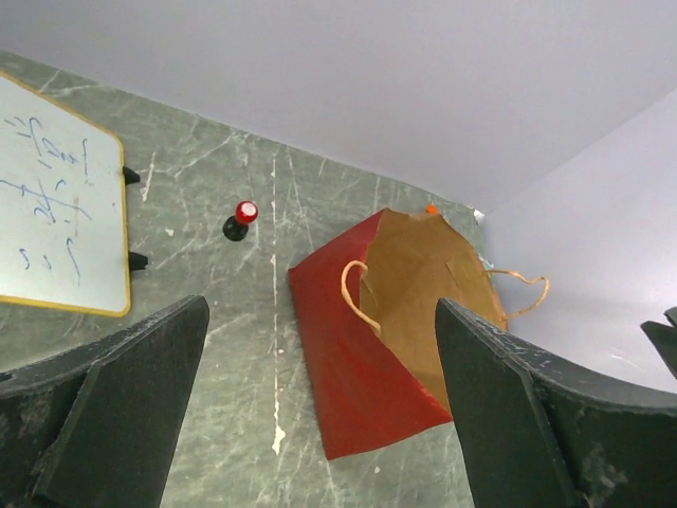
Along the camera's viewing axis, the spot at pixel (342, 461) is 25 inches out.
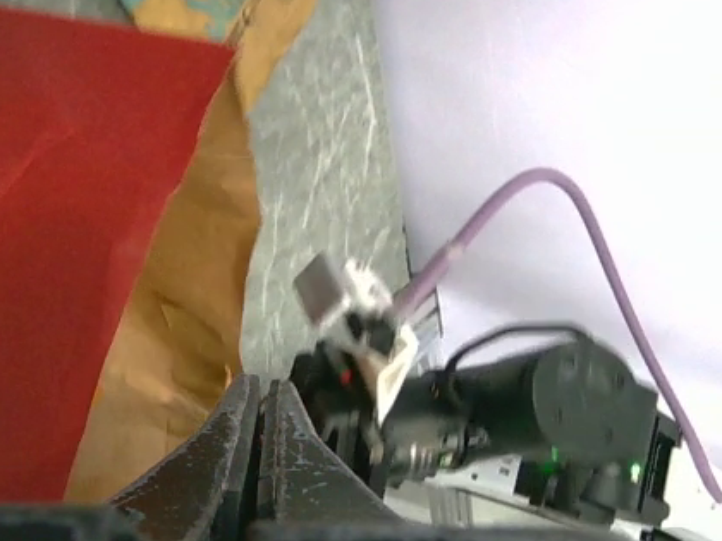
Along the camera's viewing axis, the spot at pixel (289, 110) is 26 inches out.
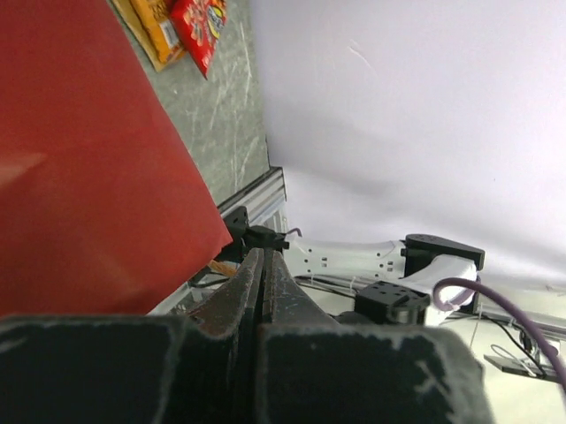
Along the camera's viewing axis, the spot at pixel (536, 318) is 28 inches out.
